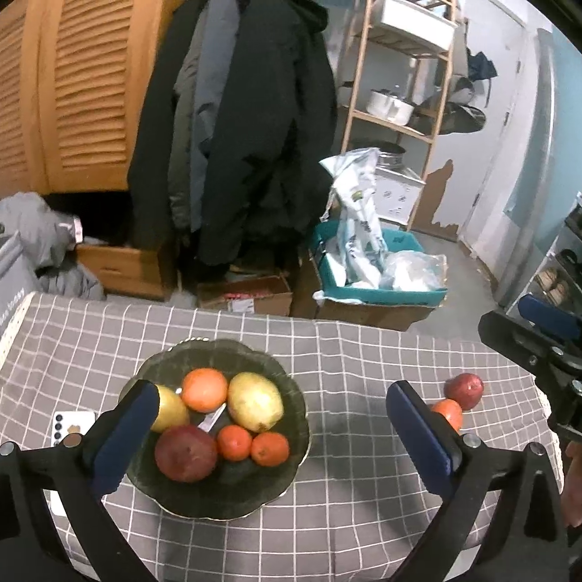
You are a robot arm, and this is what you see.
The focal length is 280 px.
1. If the photo were cut vertically halfway between the round orange at column 204, row 387 and the red apple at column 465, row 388, would the round orange at column 204, row 387 be on the right or left piece?
Left.
2. Suppose the image were accidentally flipped horizontally. Would the round orange at column 204, row 387 then show up to the left or right of the red apple?
Right.
